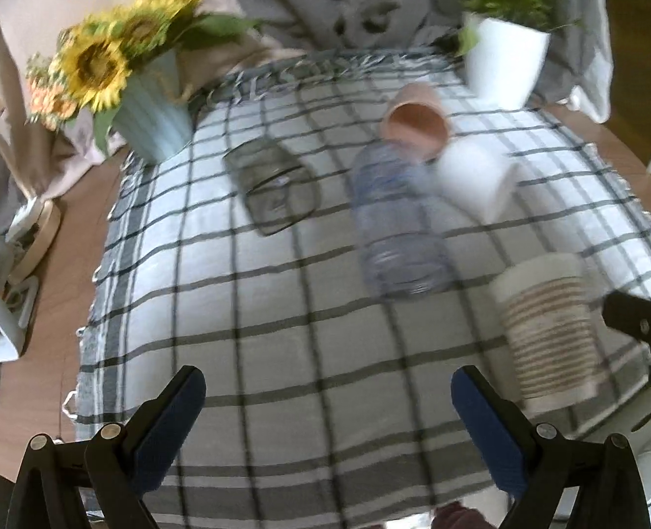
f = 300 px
Looking at the spot at <271, 207> and the white cup at <474, 185>, the one further back is the spot at <271, 207>.
The pink cup at <415, 118> has a depth from the camera of 303 millimeters.
In camera coordinates, the sunflower vase at <150, 111> has a depth of 325 millimeters.
The picture puts the checked cloth at <283, 322> at a depth of 227 millimeters.
The estimated distance from the pink cup at <415, 118> to the spot at <486, 397> is 310 millimeters.
Seen from the camera, the spot at <451, 344> lies at a depth of 198 millimeters.
In the depth comparison of the spot at <486, 397> and the white plant pot at <504, 64>, the closer one is the spot at <486, 397>.
